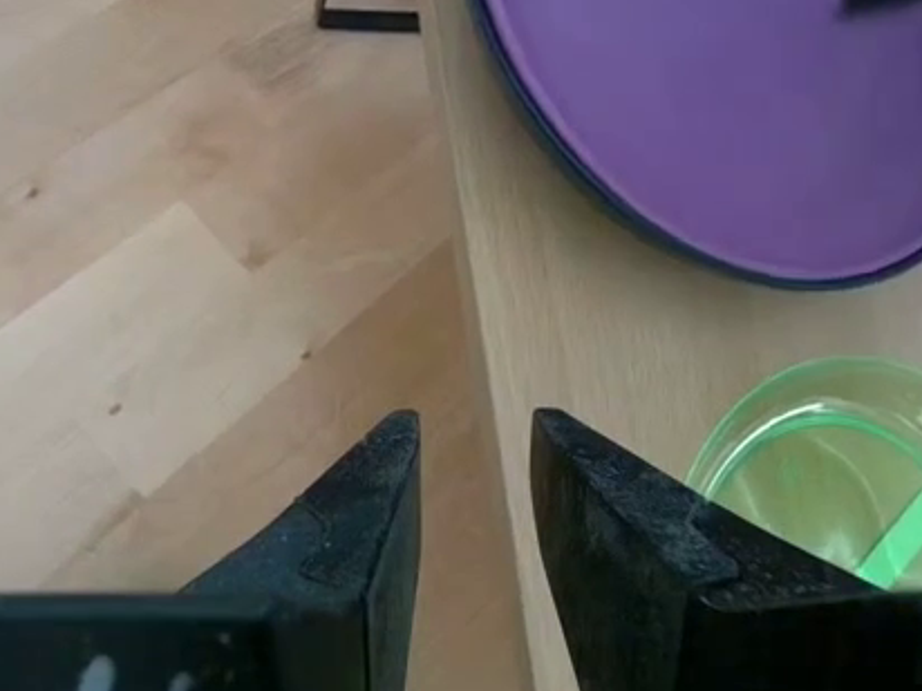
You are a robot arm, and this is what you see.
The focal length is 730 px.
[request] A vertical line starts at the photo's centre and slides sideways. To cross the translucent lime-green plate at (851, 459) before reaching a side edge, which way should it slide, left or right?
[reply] right
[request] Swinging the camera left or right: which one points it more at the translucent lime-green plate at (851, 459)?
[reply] right
